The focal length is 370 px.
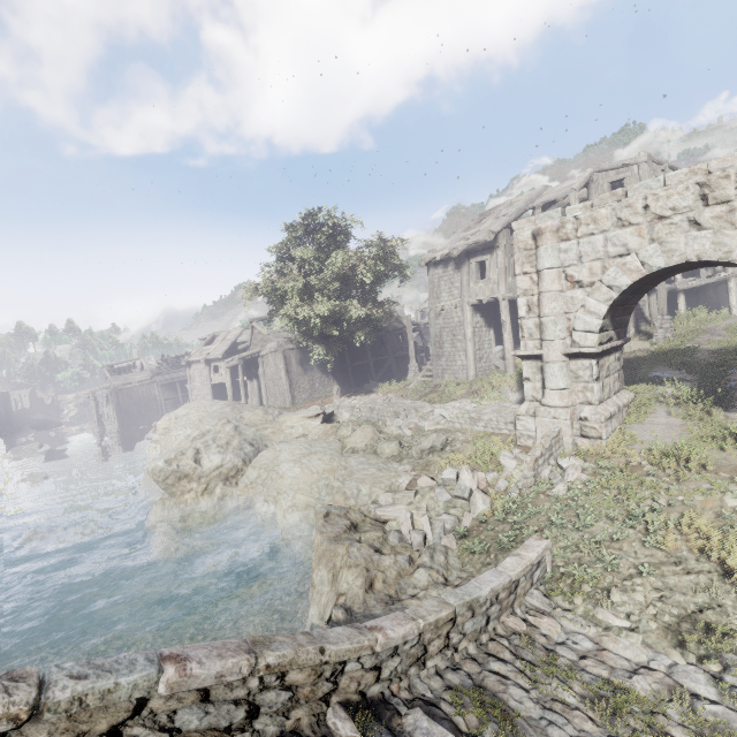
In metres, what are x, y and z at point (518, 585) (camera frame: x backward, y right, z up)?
(-6.01, 2.45, -3.54)

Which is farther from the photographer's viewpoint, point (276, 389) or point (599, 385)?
point (276, 389)

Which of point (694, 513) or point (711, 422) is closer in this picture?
point (694, 513)

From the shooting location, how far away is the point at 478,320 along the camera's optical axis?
20859 mm

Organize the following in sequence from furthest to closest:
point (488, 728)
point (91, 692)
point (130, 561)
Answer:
point (130, 561) → point (488, 728) → point (91, 692)

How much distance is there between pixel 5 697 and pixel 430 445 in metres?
10.7

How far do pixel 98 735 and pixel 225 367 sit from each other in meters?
41.5

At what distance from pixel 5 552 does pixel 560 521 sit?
22218mm

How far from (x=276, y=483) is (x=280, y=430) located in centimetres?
533

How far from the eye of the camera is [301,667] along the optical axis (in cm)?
337

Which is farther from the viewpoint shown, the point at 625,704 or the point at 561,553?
the point at 561,553

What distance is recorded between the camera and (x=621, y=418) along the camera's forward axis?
1041cm

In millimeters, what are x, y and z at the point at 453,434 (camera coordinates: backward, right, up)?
(-13305, 3056, -2391)

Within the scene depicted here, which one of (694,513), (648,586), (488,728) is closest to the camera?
(488,728)

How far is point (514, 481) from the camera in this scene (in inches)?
368

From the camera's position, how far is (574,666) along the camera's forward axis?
487 cm

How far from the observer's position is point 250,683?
10.1ft

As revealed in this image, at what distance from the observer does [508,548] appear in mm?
7645

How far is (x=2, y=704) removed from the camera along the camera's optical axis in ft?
6.97

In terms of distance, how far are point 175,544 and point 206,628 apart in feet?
16.3

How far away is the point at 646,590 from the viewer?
232 inches

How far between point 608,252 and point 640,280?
985 mm

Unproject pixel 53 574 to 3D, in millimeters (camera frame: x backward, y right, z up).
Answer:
(-13391, -11445, -7469)
